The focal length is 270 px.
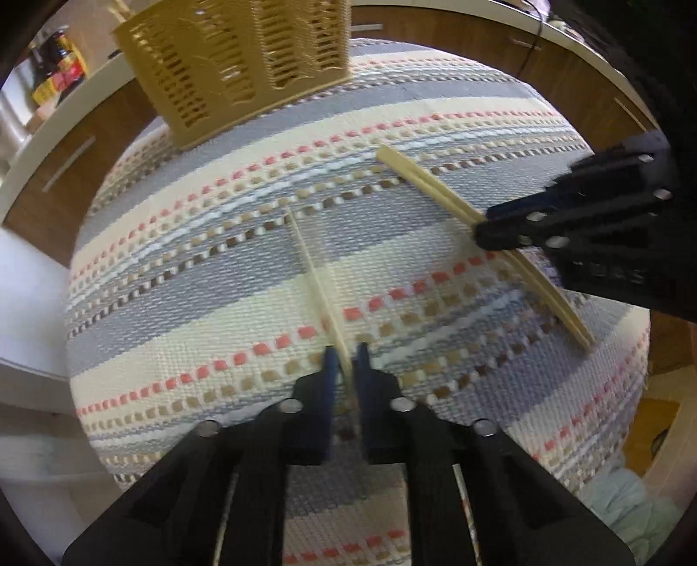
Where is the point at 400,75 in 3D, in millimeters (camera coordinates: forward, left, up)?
(210, -54, 222)

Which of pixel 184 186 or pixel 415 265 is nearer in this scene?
pixel 415 265

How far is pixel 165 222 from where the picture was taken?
16.0 centimetres

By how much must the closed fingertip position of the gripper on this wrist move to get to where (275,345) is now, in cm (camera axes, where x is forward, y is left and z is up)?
(0.0, 3.7, 0.6)

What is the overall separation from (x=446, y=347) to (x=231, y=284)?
0.398ft

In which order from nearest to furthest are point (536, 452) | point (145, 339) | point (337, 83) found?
point (536, 452) → point (145, 339) → point (337, 83)

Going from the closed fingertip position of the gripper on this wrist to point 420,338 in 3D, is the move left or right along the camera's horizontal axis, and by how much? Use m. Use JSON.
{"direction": "right", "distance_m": 0.036}

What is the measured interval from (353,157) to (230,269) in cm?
11.0

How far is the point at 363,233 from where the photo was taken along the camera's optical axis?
150 mm

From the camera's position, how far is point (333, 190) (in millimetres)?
160

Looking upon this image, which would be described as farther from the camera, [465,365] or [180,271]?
[180,271]

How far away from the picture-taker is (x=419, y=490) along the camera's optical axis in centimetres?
4.7

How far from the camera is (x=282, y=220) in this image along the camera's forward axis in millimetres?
155

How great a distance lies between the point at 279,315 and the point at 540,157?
249mm

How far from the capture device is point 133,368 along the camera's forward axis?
0.417 ft

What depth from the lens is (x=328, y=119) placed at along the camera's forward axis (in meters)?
0.185

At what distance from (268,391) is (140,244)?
0.490ft

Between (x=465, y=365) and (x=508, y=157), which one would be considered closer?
(x=465, y=365)

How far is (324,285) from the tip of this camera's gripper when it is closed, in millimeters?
40

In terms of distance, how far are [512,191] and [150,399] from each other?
28.1 centimetres

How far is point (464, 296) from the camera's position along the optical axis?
136 millimetres

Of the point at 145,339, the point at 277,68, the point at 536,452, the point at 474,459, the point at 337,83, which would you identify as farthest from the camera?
the point at 337,83

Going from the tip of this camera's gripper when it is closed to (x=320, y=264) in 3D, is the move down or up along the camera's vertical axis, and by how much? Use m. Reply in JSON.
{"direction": "up", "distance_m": 0.048}

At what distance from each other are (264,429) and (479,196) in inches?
6.98

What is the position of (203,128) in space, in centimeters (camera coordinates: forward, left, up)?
(17.6, 12.5, 13.9)

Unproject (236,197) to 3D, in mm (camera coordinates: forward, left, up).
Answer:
(162, 75, 62)

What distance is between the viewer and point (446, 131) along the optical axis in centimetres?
17.9
